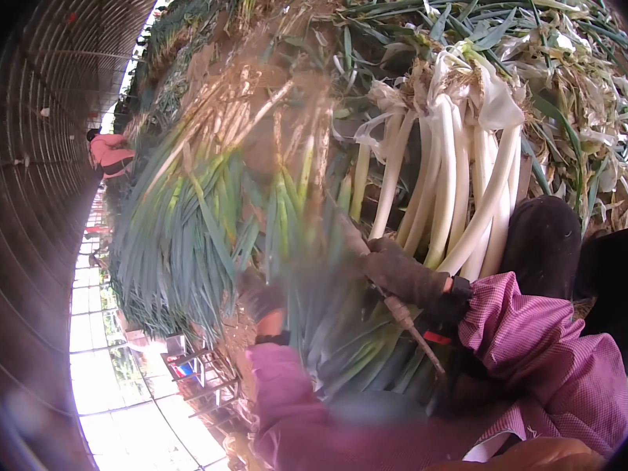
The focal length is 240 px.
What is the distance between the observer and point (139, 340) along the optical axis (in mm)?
1983

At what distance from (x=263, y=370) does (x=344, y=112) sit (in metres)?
0.606

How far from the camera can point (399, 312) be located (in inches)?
10.92

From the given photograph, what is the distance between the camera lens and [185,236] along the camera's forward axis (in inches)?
27.29

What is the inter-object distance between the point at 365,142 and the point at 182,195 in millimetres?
550

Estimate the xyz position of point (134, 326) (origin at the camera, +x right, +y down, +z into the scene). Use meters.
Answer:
(-1.934, 0.985, 1.911)

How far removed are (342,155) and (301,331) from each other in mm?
415

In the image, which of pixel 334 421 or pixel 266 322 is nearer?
pixel 334 421

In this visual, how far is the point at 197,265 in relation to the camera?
2.264 feet

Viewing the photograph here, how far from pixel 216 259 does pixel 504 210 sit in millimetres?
740

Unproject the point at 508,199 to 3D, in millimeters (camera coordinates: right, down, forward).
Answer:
(281, -50, 262)

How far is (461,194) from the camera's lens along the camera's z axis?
28.7cm

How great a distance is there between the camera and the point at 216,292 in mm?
745

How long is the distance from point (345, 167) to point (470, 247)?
0.312 meters

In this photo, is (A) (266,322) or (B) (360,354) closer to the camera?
(B) (360,354)

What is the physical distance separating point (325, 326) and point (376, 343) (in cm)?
15.1

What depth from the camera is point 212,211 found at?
0.682 metres

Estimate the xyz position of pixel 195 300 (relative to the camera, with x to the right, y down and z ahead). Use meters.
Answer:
(-0.414, 0.228, 0.745)

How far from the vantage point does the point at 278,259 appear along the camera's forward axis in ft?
1.860

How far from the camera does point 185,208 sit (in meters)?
0.672
